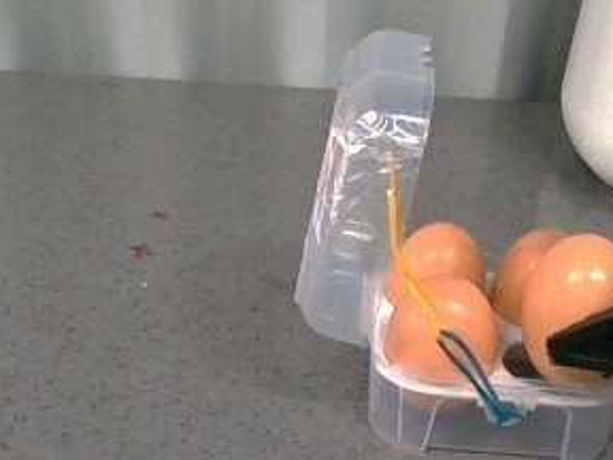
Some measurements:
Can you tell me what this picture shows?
An open, clear egg carrier holding brown eggs sits on a speckled grey surface, with a yellow and blue-green cord hanging from its lid and a black gripper tip at the right edge.

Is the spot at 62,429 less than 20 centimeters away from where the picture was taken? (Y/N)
N

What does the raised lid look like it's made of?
It seems to be made of translucent plastic.

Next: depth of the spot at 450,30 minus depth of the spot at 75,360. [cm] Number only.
38.5

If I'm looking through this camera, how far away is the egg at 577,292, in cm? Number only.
28.3

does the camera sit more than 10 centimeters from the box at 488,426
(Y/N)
Y

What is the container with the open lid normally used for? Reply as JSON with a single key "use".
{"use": "holding and protecting eggs"}

